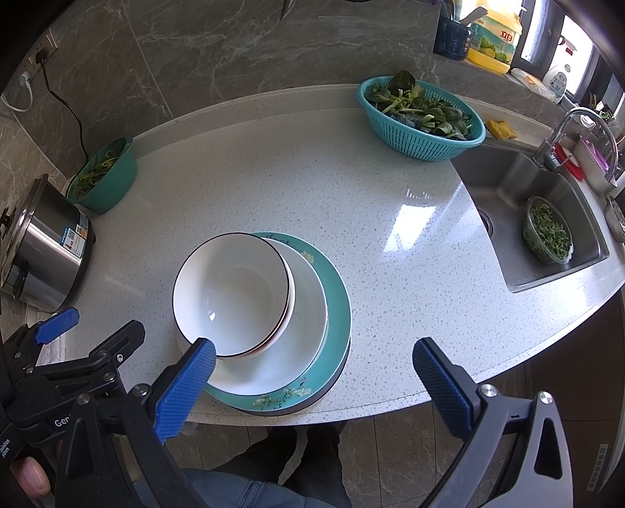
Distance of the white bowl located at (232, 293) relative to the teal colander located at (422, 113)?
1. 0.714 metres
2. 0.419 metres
2. 0.419 metres
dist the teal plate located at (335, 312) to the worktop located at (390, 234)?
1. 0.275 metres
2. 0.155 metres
2. 0.155 metres
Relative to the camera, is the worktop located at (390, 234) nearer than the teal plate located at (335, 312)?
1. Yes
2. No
2. No
